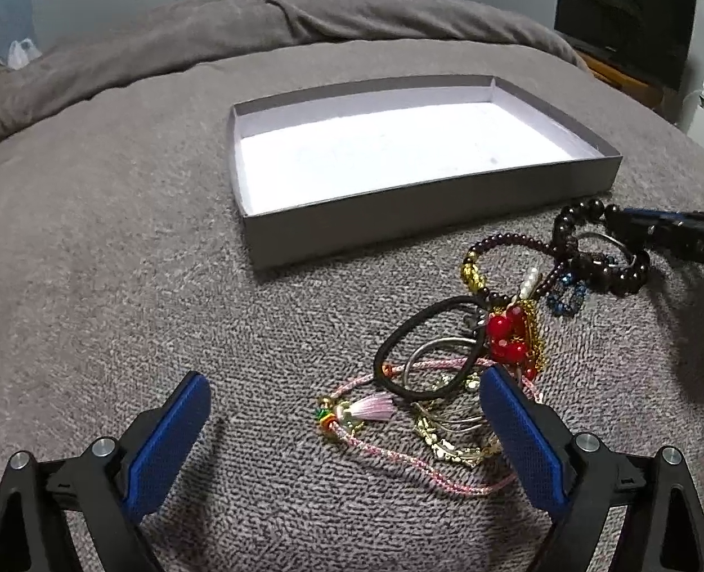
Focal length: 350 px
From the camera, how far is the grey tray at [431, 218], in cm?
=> Approx. 18.5 centimeters.
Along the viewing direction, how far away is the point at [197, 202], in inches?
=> Approx. 9.2 inches.
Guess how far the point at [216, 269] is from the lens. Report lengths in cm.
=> Approx. 18.9 centimeters.
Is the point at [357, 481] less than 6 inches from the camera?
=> Yes.
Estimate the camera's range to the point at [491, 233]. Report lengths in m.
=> Approx. 0.195 meters.
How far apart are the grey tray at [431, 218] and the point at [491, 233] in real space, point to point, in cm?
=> Approx. 4.2 centimeters.
